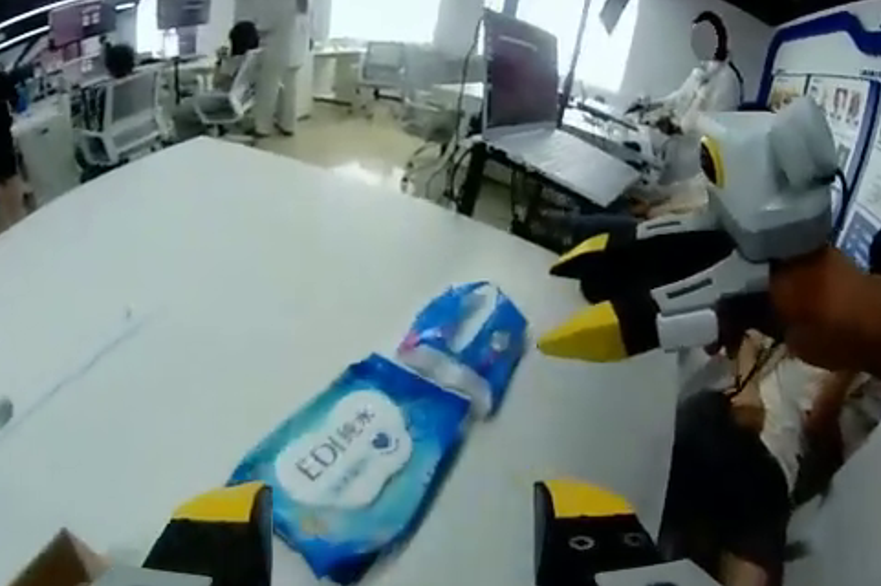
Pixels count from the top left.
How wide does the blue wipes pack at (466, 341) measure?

0.103 m.

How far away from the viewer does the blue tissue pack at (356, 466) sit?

0.255 m.

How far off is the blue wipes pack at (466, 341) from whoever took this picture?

0.336 m.

